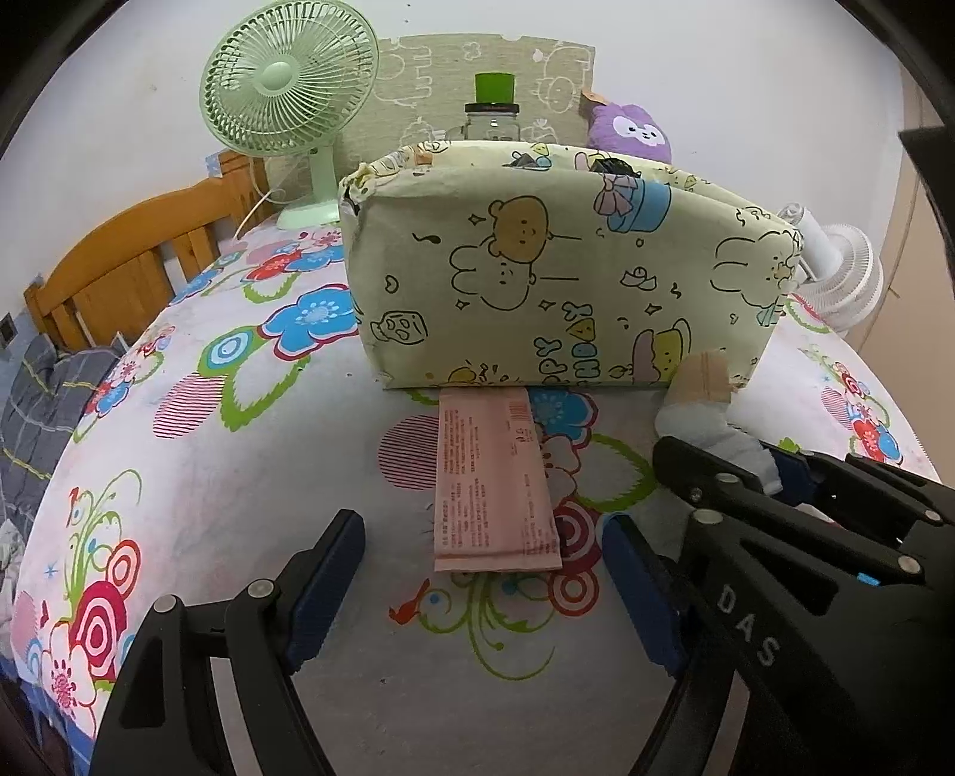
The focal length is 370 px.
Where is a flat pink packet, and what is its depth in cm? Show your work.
Pixel: (489, 479)
Edge pixels: (436, 480), (546, 479)
Apparent size = sqrt((546 - 436)**2 + (480 - 479)**2) = 110 px
Physical size ~ 3.8 cm
Distance from the camera = focal length * physical size / apparent size = 370 * 3.8 / 110 = 12.8 cm
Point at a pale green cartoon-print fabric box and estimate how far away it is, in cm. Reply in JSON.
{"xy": [538, 270], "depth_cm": 12.0}
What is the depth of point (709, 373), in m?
0.135
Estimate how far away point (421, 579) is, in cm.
11.1
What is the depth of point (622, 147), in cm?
40.2
